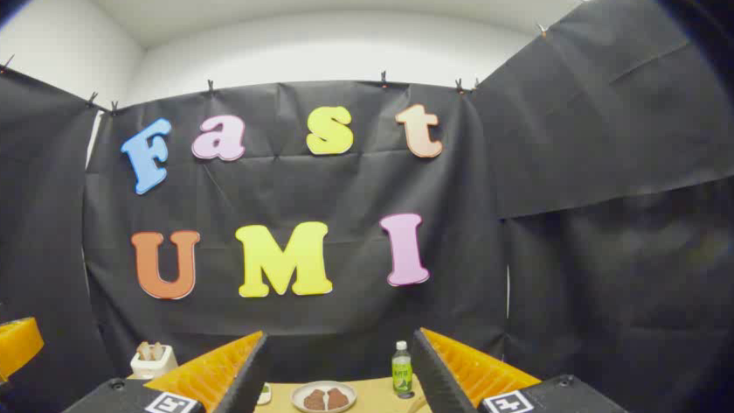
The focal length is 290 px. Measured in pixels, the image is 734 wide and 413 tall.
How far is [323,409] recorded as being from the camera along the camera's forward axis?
584 millimetres

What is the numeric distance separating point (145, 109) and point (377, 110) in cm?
111.2

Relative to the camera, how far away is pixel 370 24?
1.702m

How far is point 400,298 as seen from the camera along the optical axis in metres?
0.993

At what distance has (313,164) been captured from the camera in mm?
1097

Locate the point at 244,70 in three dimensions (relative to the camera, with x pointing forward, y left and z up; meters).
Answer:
(1.383, 0.705, 0.954)

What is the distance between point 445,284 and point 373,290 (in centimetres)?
29.1

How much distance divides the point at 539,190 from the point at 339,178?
79.5 cm

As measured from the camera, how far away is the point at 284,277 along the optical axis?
0.961m

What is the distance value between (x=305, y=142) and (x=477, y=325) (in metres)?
1.117

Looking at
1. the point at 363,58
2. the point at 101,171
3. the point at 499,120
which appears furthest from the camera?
the point at 363,58

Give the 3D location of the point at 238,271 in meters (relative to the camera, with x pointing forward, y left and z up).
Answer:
(0.929, 0.474, -0.270)

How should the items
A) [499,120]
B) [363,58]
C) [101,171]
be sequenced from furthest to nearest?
[363,58] > [499,120] > [101,171]

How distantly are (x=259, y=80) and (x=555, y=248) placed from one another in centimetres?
150.1

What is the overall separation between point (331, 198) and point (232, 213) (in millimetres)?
391

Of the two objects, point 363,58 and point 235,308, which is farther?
point 363,58

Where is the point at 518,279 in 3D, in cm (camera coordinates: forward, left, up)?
(99.1, -63.3, -32.2)

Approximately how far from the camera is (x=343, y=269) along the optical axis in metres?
1.003

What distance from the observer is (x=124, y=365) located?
23.99 inches

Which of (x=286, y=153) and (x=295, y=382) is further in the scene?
(x=286, y=153)

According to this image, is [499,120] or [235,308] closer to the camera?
[235,308]

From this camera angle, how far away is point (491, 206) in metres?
1.152

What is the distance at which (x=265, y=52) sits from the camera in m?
1.457
